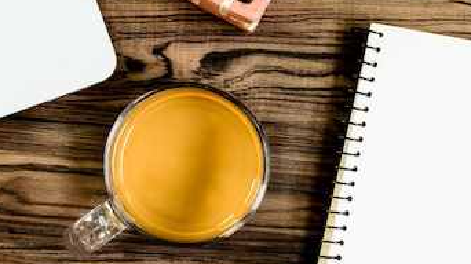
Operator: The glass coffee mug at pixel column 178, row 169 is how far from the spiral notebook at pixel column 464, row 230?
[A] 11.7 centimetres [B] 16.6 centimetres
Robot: B
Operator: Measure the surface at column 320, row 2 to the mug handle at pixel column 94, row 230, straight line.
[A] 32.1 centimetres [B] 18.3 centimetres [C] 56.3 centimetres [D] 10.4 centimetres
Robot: B
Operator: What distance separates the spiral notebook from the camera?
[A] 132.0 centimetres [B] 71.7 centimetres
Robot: B
